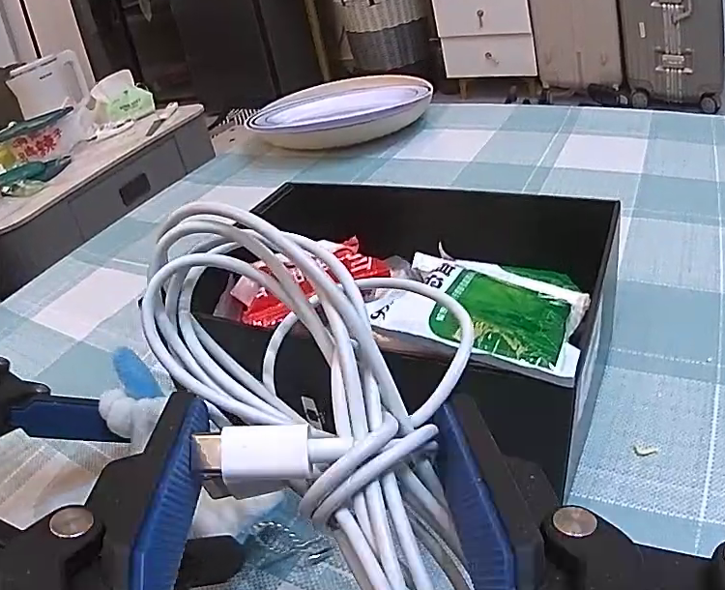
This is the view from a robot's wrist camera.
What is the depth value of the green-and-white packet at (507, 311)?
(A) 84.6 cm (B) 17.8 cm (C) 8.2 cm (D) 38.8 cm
B
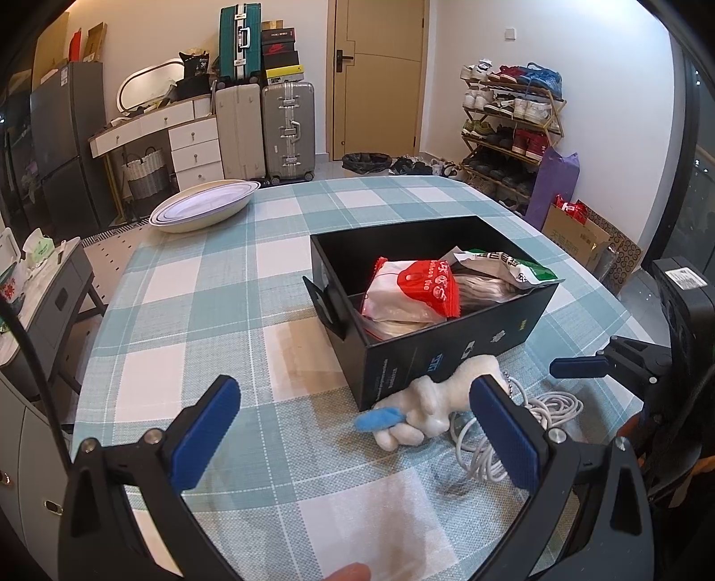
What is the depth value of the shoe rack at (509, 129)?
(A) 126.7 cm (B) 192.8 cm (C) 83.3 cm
A
